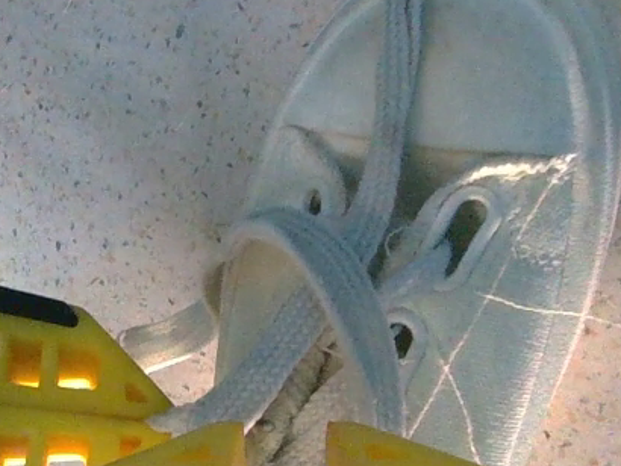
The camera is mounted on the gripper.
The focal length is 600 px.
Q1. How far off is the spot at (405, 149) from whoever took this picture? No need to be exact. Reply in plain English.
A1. The distance from the camera to the spot at (405, 149) is 0.13 meters.

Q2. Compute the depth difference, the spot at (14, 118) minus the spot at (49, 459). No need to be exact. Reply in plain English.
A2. From the viewpoint, the spot at (14, 118) is farther than the spot at (49, 459) by approximately 0.14 meters.

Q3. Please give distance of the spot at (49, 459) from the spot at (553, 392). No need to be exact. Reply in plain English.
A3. Between the spot at (49, 459) and the spot at (553, 392), the distance is 0.11 meters.

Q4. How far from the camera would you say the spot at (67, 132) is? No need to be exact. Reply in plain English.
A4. The camera sees the spot at (67, 132) at a depth of 0.25 meters.

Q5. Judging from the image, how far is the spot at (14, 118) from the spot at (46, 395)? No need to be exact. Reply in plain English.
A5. The spot at (14, 118) and the spot at (46, 395) are 0.18 meters apart.

